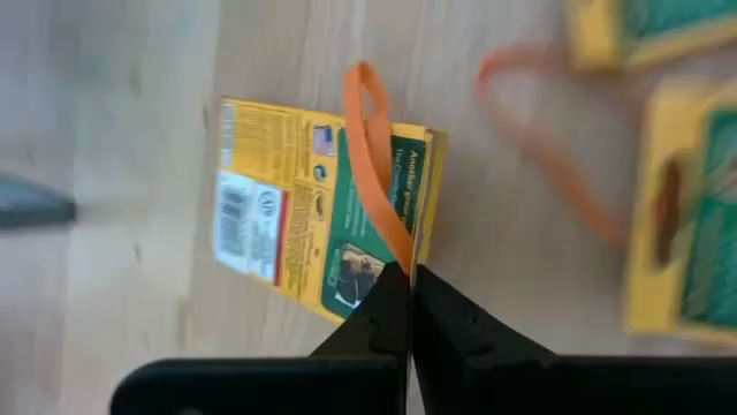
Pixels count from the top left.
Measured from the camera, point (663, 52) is 10.6 cm away.
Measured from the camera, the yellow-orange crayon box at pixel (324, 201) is 12.9 cm away.
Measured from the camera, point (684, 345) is 11.3 cm away.
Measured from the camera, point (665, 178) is 10.2 cm away.
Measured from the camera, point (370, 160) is 10.9 cm away.
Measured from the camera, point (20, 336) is 23.8 cm away.
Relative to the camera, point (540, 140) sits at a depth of 12.5 cm.
